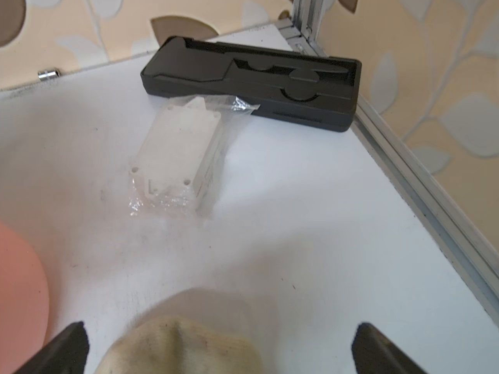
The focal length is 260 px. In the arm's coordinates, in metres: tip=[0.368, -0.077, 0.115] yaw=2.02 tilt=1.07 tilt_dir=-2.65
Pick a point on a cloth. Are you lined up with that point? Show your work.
Cloth: pixel (176, 371)
Spot straight below the gripper: (228, 362)
Offset right in the picture: about -0.031 m
Offset up in the picture: about -0.005 m
Picture right, in the arm's axes = (cos(yaw), sin(yaw)) = (cos(2.02), sin(2.02)) = (-0.434, 0.901)
Picture up, in the arm's axes = (-sin(yaw), cos(yaw)) = (-0.901, -0.434)
Move = offset right * picture right + offset up * picture up = -0.031 * (-0.434, 0.901) + (-0.005) * (-0.901, -0.434) = (0.018, -0.026) m
New position = tip + move = (0.368, -0.077) + (0.018, -0.026) = (0.386, -0.103) m
Distance to move = sqrt(0.018^2 + (-0.026)^2) = 0.032 m
Lined up (within 0.02 m)? 0.032 >= 0.02, so no
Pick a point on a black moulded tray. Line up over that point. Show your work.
Black moulded tray: pixel (257, 79)
Spot straight below the gripper: (228, 362)
Offset right in the picture: about 0.039 m
Offset up in the picture: about 0.261 m
Picture right, in the arm's axes = (cos(yaw), sin(yaw)) = (cos(2.02), sin(2.02)) = (-0.434, 0.901)
Picture up, in the arm's axes = (-sin(yaw), cos(yaw)) = (-0.901, -0.434)
Move = offset right * picture right + offset up * picture up = 0.039 * (-0.434, 0.901) + 0.261 * (-0.901, -0.434) = (-0.252, -0.078) m
New position = tip + move = (0.368, -0.077) + (-0.252, -0.078) = (0.116, -0.155) m
Distance to move = sqrt((-0.252)^2 + (-0.078)^2) = 0.264 m
Lined up before moving (within 0.02 m)? 0.264 >= 0.02, so no
